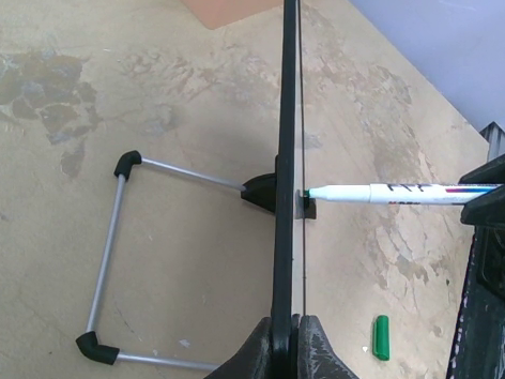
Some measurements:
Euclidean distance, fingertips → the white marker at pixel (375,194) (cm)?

The gap is 9.7 cm.

